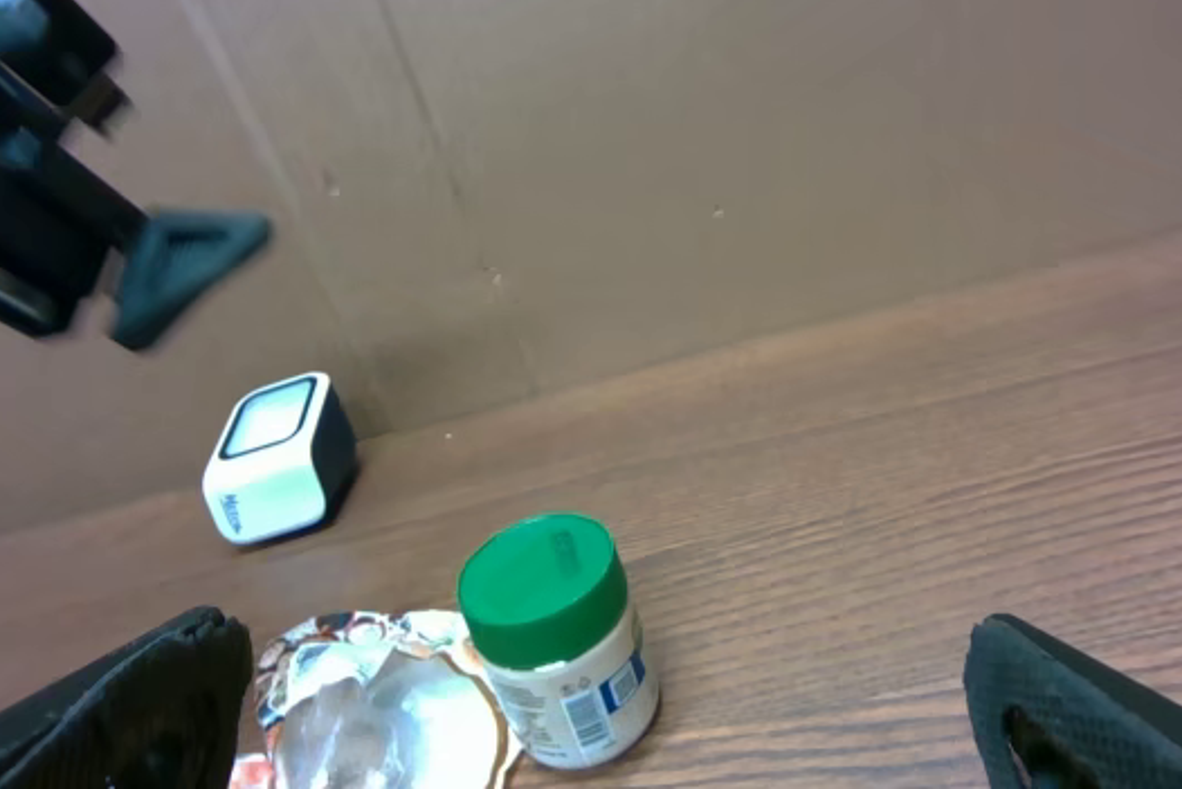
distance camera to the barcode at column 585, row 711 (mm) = 280
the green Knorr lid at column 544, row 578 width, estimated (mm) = 62
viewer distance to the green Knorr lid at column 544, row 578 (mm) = 283
